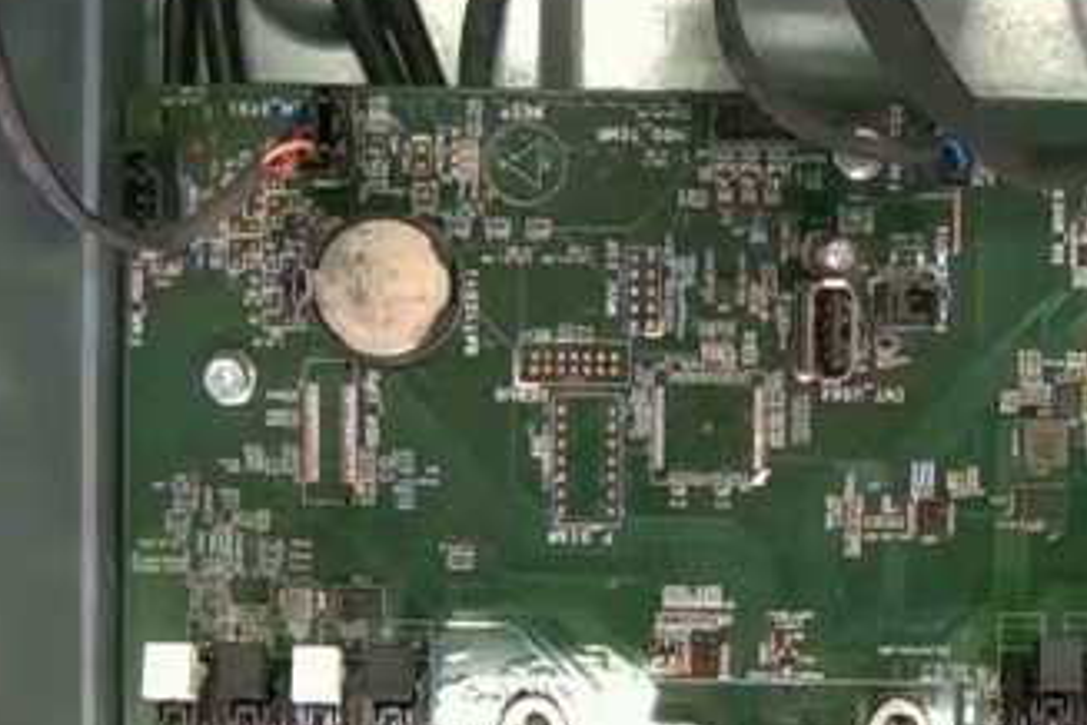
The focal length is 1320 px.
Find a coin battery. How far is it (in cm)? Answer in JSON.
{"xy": [380, 287], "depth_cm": 19.4}
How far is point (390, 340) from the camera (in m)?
0.19
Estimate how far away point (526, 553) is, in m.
0.20
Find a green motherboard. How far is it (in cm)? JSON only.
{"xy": [998, 390], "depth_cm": 20.3}
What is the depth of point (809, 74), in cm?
21.0
